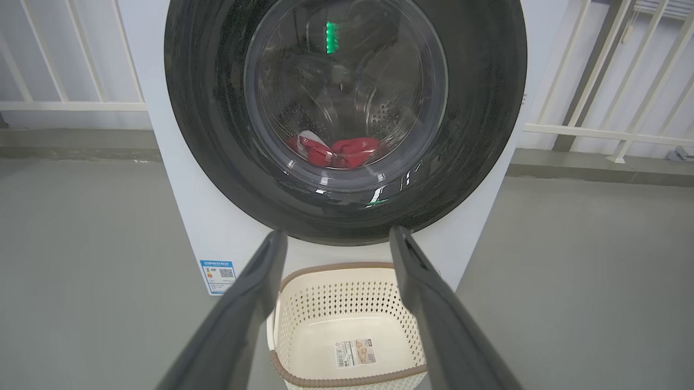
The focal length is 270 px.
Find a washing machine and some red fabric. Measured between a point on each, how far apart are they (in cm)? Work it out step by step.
Washing machine: pixel (338, 107), depth ≈ 47.4 cm
Red fabric: pixel (353, 149), depth ≈ 52.0 cm
Gap across the image ≈ 7.1 cm
Depth gap = 52.0 − 47.4 = 4.6 cm
Distance = √(gap across the image² + depth gap²) = √(7.1² + 4.6²) = 8.5 cm
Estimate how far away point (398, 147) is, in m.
0.478
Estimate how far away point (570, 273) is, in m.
0.767
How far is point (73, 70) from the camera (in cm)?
105.9
